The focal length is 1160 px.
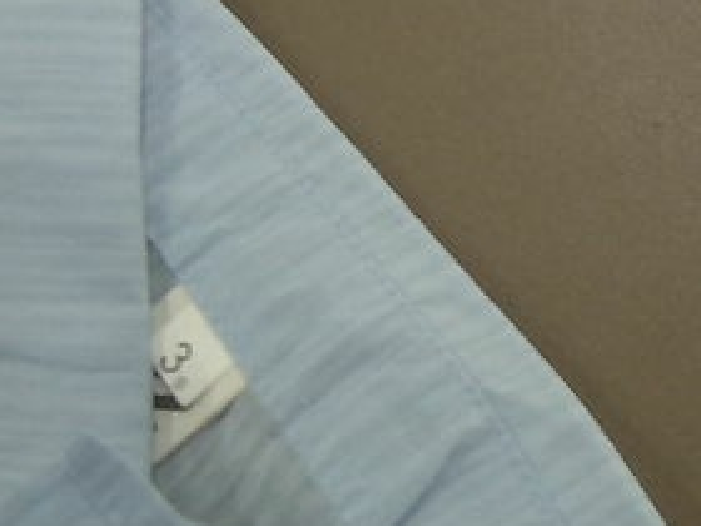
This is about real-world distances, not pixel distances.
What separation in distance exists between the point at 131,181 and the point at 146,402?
4.6 centimetres

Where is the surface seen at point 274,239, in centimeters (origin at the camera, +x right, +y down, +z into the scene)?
(-1.4, -0.4, 21.7)

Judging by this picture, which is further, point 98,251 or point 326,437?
point 98,251

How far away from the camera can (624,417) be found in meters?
0.188

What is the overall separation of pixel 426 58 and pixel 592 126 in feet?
0.121

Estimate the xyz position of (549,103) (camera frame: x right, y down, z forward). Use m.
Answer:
(0.038, -0.030, 0.217)

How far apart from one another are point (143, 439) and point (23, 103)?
0.259 feet

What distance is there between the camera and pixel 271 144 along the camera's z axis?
0.226m

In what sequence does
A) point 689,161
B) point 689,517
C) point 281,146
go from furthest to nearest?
point 281,146, point 689,161, point 689,517

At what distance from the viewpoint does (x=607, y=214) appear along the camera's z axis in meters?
0.205

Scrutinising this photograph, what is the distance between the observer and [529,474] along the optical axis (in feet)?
0.607

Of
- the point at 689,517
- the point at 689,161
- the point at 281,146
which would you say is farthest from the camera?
the point at 281,146

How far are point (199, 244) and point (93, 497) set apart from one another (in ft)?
0.161

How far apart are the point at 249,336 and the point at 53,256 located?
43 mm

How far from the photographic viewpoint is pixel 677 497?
180 mm

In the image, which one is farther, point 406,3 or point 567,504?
point 406,3

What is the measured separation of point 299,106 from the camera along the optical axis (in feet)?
0.749

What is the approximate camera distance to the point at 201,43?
23.9cm

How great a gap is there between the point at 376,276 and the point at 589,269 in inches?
1.50

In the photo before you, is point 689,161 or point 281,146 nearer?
point 689,161

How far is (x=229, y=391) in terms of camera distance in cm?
20.6

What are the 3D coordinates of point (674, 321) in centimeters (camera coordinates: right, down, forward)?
(5.5, 1.0, 19.2)

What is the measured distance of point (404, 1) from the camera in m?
0.235
